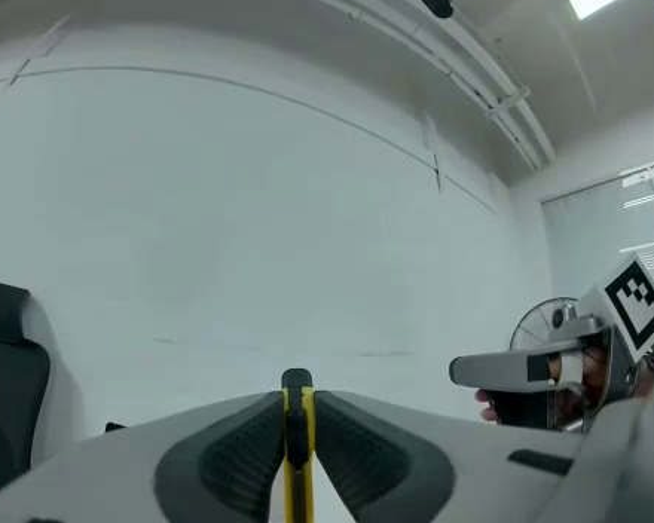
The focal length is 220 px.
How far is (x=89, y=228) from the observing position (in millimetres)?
489

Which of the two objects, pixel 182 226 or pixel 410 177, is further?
pixel 410 177

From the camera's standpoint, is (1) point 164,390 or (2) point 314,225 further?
(2) point 314,225

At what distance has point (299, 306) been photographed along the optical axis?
2.516ft

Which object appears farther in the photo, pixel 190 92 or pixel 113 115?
pixel 190 92

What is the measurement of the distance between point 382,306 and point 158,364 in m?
0.859

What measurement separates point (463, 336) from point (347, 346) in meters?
0.810

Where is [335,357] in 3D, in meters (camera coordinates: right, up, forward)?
(0.036, -0.354, 0.787)

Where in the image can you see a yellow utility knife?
(298, 482)

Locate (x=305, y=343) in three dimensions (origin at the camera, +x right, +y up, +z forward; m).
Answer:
(-0.072, -0.288, 0.745)

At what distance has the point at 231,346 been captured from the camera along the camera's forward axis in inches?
24.73

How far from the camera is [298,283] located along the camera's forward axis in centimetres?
78.3

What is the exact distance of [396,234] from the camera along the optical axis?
1067 mm

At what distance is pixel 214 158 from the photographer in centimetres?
73.9

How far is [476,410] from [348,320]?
1.204 m

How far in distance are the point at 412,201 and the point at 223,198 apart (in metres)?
0.940

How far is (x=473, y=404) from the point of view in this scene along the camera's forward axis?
1152 millimetres

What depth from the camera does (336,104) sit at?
1.108 metres
